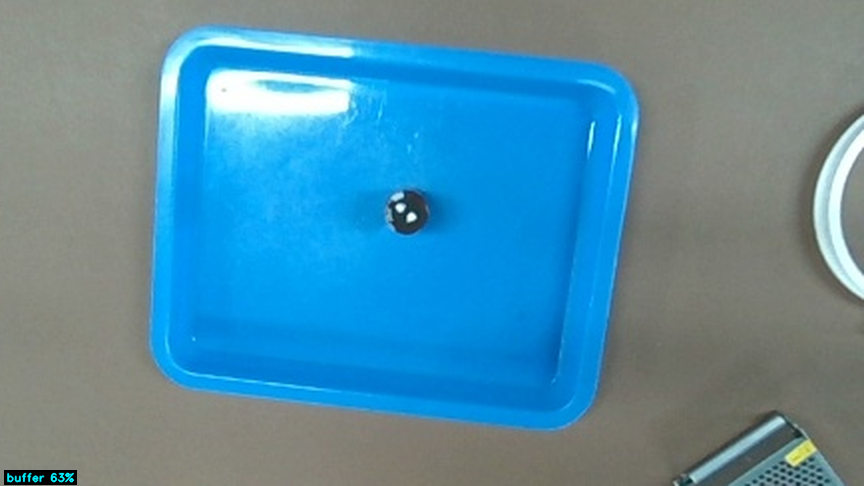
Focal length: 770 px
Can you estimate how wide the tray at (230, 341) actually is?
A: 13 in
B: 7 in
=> A
